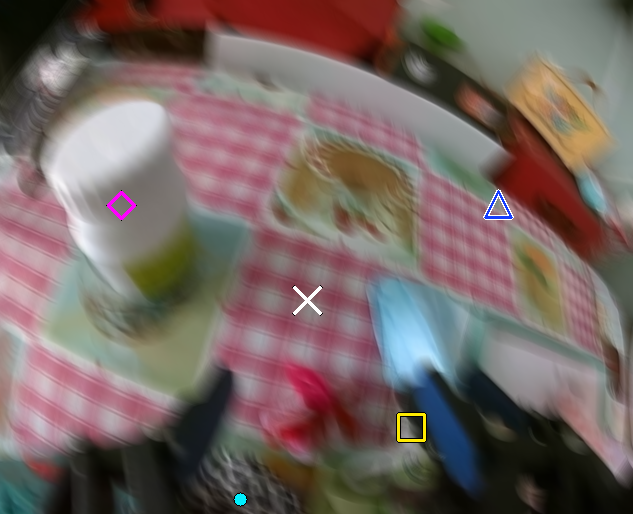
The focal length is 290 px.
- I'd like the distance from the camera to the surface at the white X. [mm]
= 177
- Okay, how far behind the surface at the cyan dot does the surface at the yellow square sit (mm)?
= 47
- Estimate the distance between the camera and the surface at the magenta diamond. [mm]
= 80
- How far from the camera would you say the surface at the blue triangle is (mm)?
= 294
